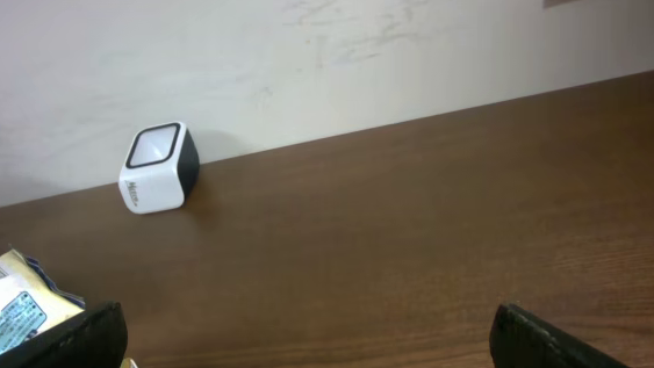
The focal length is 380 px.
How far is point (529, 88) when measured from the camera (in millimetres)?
597

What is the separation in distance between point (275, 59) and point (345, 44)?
0.106 m

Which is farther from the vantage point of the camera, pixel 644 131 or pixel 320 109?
pixel 320 109

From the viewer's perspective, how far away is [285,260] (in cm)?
37.9

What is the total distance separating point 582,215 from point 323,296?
0.245 meters

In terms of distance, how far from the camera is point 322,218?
0.428 metres

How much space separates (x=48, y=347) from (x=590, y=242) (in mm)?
372

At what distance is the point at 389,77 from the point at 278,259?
0.343 m

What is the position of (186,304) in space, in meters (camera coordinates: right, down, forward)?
(-0.134, 0.115, 0.352)

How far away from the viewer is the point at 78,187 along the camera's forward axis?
657 mm

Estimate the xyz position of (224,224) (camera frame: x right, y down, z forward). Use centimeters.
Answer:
(-12.7, 5.0, 46.0)

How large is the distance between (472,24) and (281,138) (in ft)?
1.085

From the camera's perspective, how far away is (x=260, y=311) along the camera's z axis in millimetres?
327

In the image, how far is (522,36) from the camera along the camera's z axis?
558mm

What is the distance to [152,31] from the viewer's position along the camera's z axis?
1.753 ft

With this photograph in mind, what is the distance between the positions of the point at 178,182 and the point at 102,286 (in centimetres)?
16.1

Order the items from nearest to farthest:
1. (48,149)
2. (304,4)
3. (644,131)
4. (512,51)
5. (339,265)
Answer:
(339,265) < (644,131) < (304,4) < (512,51) < (48,149)

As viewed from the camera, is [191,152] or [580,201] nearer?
[580,201]

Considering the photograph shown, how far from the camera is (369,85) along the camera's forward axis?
0.586 m

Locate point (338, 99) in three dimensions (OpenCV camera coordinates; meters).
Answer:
(0.017, -0.133, 0.594)

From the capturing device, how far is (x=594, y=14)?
0.547 meters

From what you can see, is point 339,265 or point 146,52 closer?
point 339,265

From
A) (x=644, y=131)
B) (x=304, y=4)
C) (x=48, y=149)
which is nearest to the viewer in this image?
(x=644, y=131)
